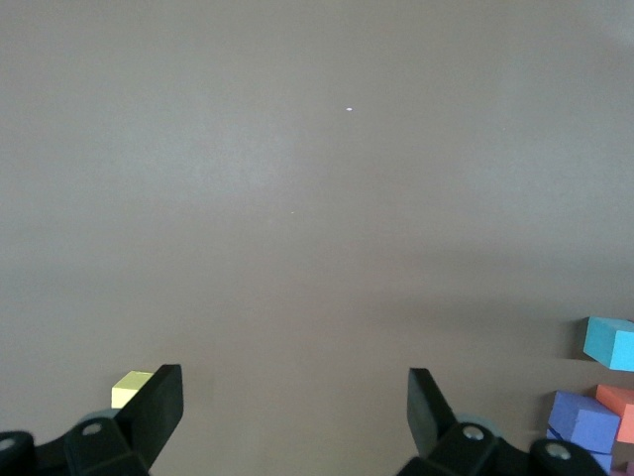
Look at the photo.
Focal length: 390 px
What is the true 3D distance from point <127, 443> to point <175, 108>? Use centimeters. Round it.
59 cm
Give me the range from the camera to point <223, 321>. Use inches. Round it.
25 in
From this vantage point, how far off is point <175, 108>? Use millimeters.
599 mm
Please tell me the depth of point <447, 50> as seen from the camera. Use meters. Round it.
0.57 m
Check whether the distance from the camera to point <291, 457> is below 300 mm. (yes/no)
no
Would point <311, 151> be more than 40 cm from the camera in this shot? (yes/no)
yes
